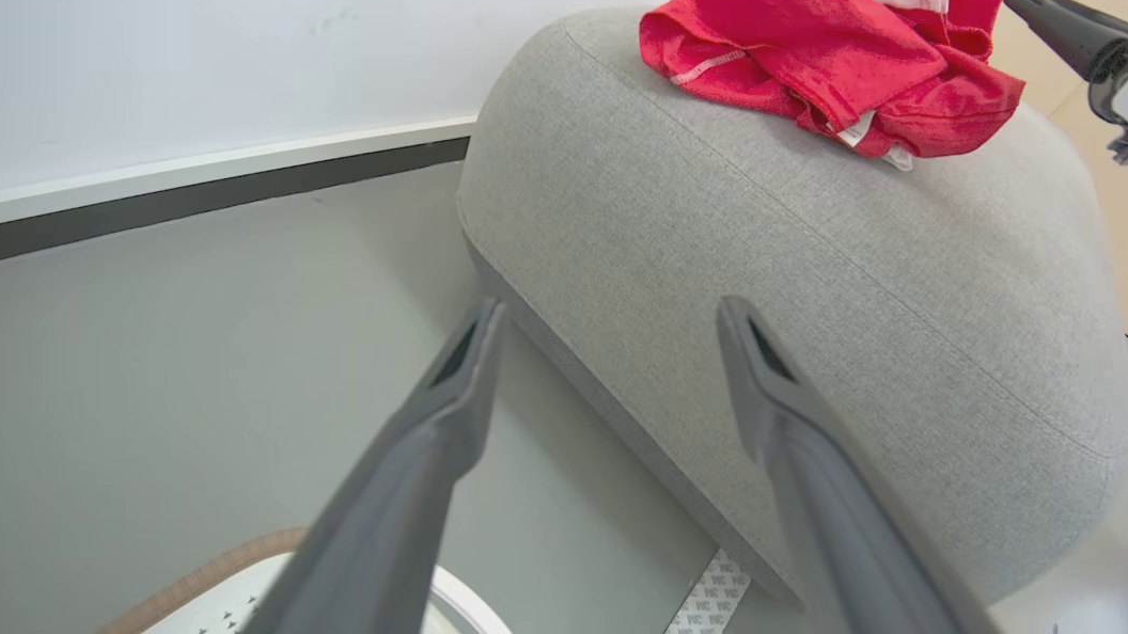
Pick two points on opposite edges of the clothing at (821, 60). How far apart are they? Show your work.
Physical span: about 23.0 cm
Edges: (691, 94), (995, 16)
Apparent span = sqrt((995 - 691)^2 + (94 - 16)^2) = 314 px
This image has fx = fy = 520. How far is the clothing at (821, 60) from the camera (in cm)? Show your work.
Depth = focal length * physical span / apparent span = 520 * 23.0 / 314 = 38.1 cm
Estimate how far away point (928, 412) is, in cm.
30.5
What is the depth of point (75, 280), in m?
0.45
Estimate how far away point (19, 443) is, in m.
0.35
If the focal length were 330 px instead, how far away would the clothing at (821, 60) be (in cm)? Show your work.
Depth = focal length * physical span / apparent span = 330 * 23.0 / 314 = 24.2 cm
